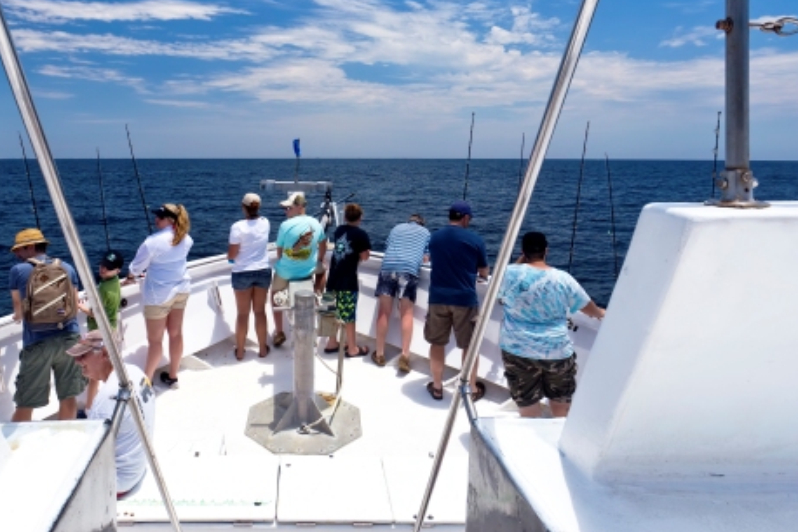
The distance from the man wearing white cap at pixel (108, 405) to the white deck hatch cover at pixel (208, 491) is 2.4 feet.
The camera sees the man wearing white cap at pixel (108, 405) at a depth of 13.1 feet.
The distance between the lens and the stainless steel pole at pixel (541, 149) is 7.4 feet.
From the camera's viewpoint, the closer of the white deck hatch cover at pixel (208, 491) and the man wearing straw hat is the white deck hatch cover.
